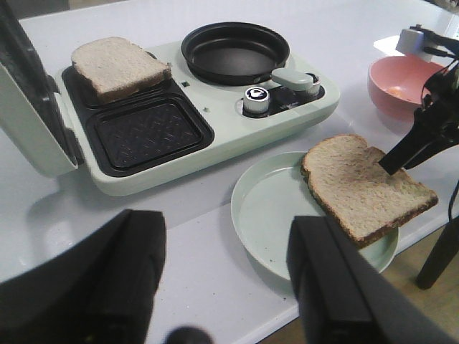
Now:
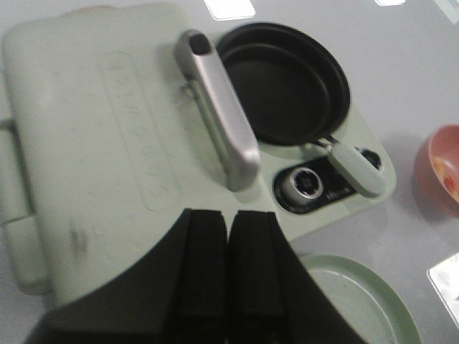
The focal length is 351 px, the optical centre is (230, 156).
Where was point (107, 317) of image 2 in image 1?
on the gripper
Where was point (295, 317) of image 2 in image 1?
on the gripper
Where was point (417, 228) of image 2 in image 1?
[384, 138]
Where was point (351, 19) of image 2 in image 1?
[311, 24]
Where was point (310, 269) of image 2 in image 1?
[283, 167]
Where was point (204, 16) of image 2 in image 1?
hidden
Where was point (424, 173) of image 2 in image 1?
[372, 90]
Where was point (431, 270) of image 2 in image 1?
hidden
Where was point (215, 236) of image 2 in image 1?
on the gripper
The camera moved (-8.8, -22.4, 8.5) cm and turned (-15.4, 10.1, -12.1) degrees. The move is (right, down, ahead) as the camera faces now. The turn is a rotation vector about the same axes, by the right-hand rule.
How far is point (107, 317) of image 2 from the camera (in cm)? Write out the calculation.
In image 1: it moves with the camera, so can't triangulate
Depth by eye ≈ 6.3 cm
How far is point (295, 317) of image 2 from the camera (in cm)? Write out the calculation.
In image 1: it moves with the camera, so can't triangulate
Depth by eye ≈ 6.9 cm
